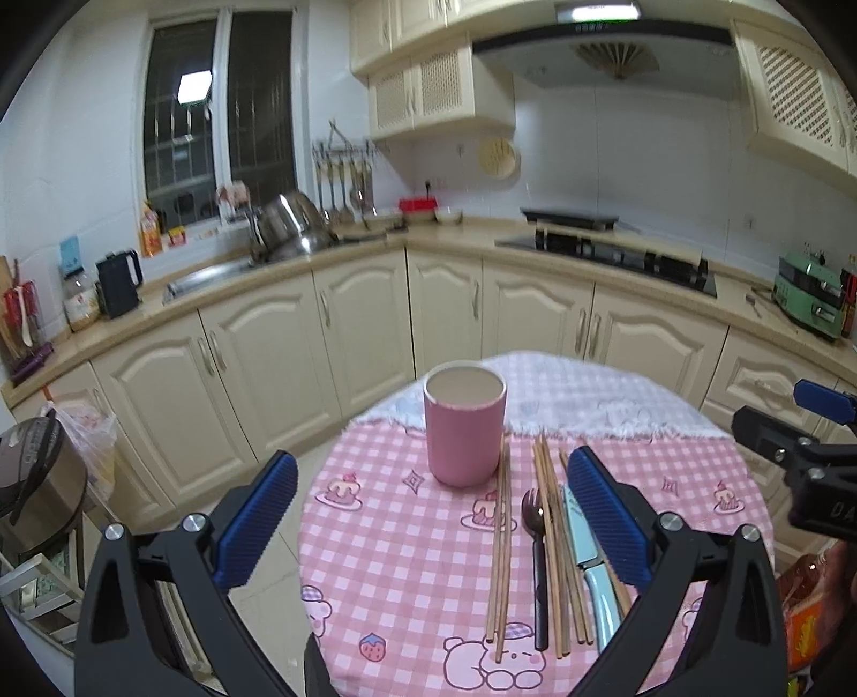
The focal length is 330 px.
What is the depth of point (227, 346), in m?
0.943
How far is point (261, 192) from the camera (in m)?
1.379
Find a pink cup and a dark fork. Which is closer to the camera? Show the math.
Pink cup: at (462, 395), depth ≈ 35.2 cm
Dark fork: at (531, 504), depth ≈ 30.3 cm
Depths: 30.3 < 35.2
Closer: dark fork
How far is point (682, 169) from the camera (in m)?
0.849
